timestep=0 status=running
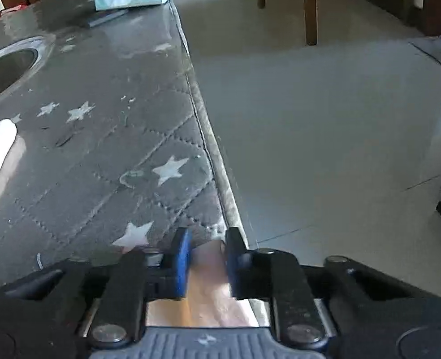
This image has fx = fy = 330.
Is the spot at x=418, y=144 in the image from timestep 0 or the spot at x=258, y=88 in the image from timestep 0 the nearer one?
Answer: spot at x=418, y=144 in the image from timestep 0
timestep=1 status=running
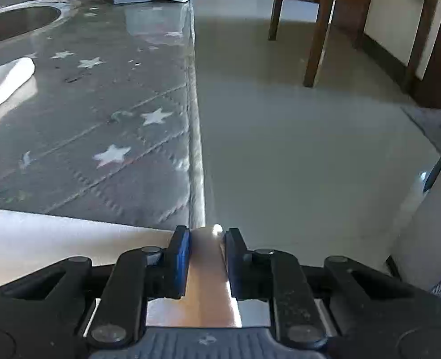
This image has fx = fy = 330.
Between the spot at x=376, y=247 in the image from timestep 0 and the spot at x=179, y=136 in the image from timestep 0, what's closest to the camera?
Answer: spot at x=179, y=136 in the image from timestep 0
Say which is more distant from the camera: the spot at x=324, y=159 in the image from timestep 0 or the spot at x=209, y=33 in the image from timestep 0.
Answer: spot at x=209, y=33 in the image from timestep 0
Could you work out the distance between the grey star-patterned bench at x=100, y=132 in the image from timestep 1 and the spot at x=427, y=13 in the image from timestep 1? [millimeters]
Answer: 2060
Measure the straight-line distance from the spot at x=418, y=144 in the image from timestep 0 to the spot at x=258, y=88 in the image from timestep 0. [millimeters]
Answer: 736
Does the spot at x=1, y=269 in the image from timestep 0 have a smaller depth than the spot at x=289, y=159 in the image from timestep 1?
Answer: Yes
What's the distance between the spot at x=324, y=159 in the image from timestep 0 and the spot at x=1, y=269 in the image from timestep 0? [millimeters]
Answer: 1071
